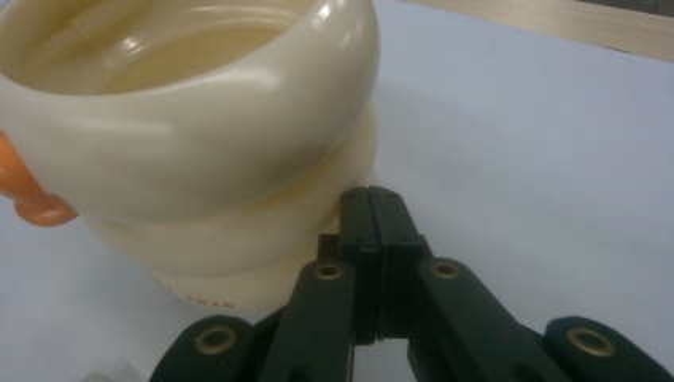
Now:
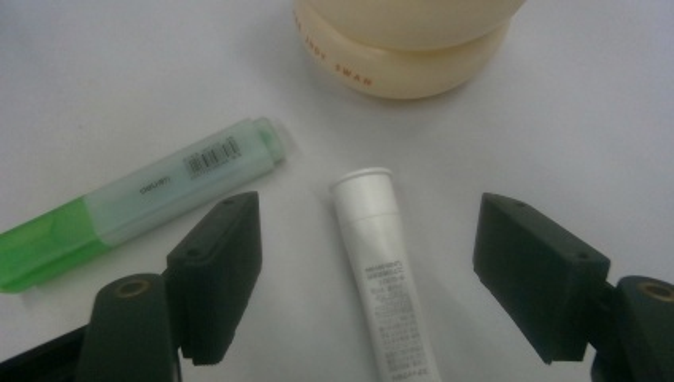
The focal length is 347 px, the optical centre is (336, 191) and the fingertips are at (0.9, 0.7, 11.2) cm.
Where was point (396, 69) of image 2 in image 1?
[256, 284]
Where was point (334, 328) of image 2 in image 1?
out of view
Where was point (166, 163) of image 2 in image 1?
out of view
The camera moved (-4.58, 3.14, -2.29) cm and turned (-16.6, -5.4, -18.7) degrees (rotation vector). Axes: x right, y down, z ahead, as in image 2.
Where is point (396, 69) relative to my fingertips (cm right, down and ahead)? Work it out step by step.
Match in image 1: (256, 284)
Lens distortion: small
Corrected for the turn = (256, 284) rotated by (16.6, 5.4, 18.7) degrees = (283, 158)
Disparity in x = 283 - 396 = -113 px
Pixels from centre = 283 - 336 = -53 px
Depth = (focal length * move right - pixels from centre * move ahead) / disparity = (347 * (-4.58) - (-53) * (-2.29)) / (-113) = (-1589.26 - 121.37) / (-113) = -1710.63 / (-113) = 15.1 cm
Right of the camera = (x - centre x) * depth / focal length = (396 - 336) * 15.1 / 347 = 2.6 cm
Down from the camera = (y - centre y) * depth / focal length = (69 - 191) * 15.1 / 347 = -5.3 cm
Offset = (right, down, depth) - fingertips = (2.6, -5.3, 15.1) - (0.9, 0.7, 11.2) = (1.7, -6.0, 3.9) cm
Between the fingers? no
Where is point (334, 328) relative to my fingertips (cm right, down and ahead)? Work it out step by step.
Match in image 1: out of view, so can't triangulate
Depth ≈ 13.6 cm
Right of the camera = (x - centre x) * depth / focal length = (334 - 336) * 13.6 / 347 = -0.1 cm
Down from the camera = (y - centre y) * depth / focal length = (328 - 191) * 13.6 / 347 = 5.4 cm
Offset = (right, down, depth) - fingertips = (-0.1, 5.4, 13.6) - (0.9, 0.7, 11.2) = (-1.0, 4.7, 2.4) cm
Between the fingers? no
